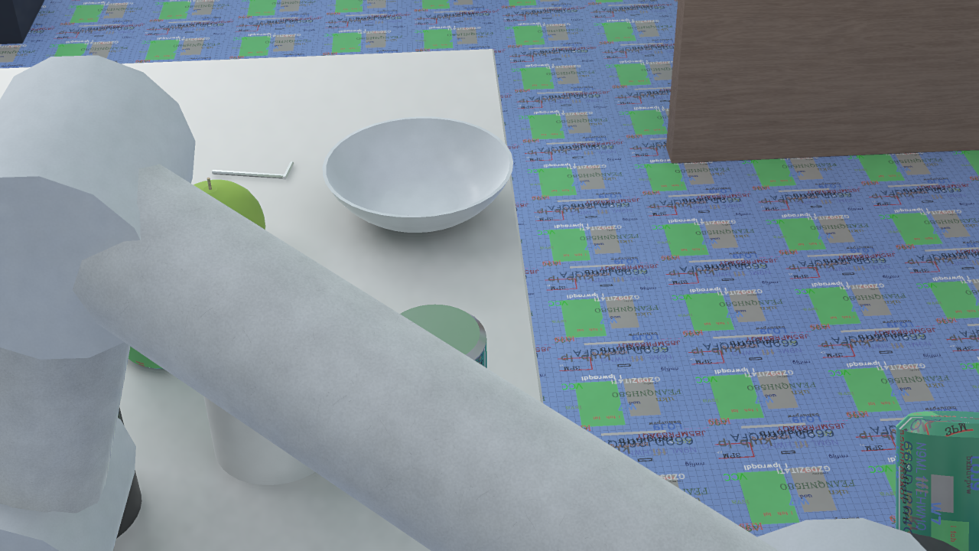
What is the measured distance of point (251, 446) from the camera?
833mm

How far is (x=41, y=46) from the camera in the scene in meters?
3.284

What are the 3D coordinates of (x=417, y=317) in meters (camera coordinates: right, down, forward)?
(-0.045, 0.026, 0.799)

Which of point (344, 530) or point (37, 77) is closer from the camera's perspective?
point (37, 77)

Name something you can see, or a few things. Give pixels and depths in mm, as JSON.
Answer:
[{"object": "hex key", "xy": [254, 174], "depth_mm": 1160}]

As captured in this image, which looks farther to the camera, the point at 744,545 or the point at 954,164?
the point at 954,164

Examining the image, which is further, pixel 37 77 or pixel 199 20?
pixel 199 20

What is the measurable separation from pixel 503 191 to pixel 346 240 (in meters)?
0.152

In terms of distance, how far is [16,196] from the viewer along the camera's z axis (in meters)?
0.463

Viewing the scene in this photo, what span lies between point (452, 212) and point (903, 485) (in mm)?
478

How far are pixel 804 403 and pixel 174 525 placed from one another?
1533mm

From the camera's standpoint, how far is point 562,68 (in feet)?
10.333

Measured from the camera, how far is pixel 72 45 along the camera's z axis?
3285mm

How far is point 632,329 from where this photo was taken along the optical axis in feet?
7.659

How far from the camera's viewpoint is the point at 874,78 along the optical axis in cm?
268.9

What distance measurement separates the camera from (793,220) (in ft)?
8.554

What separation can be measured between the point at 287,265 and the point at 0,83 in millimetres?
959

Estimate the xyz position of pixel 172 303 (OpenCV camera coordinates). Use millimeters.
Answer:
(-116, 10, 469)
